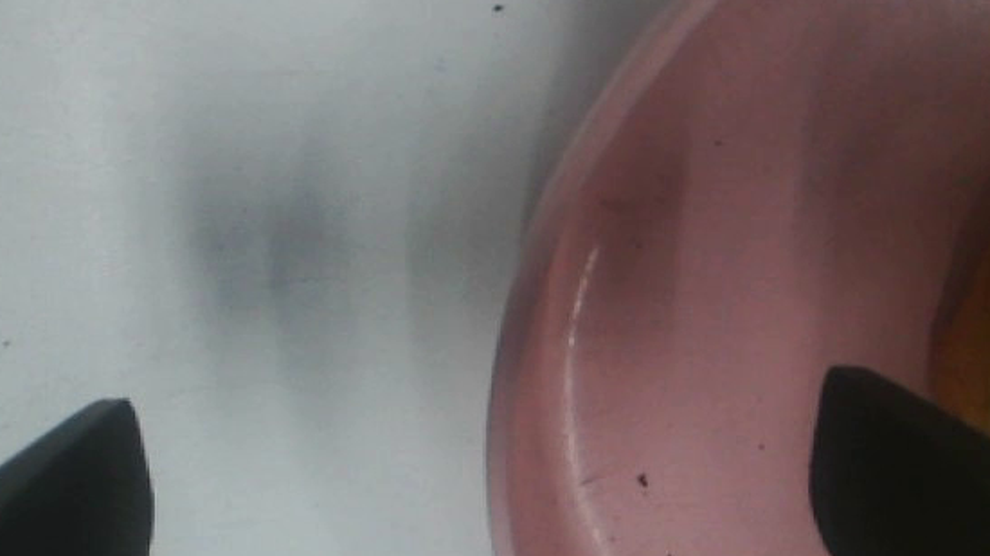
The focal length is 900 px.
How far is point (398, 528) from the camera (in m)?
0.165
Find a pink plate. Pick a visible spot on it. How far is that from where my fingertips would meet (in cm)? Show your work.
Where the fingertips would meet: at (465, 449), depth ~ 12.0 cm
Pink plate: at (697, 358), depth ~ 15.9 cm
Forward = object depth - fingertip depth = 15.9 - 12.0 = 3.9 cm
Right of the fingertips ~ 4.1 cm
Down from the fingertips ~ -0.6 cm
Total distance = sqrt(forward**2 + right**2 + down**2) = sqrt(3.9**2 + 4.1**2 + (-0.6)**2) = 5.7 cm
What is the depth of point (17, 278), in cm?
14.3
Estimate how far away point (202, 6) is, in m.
0.135
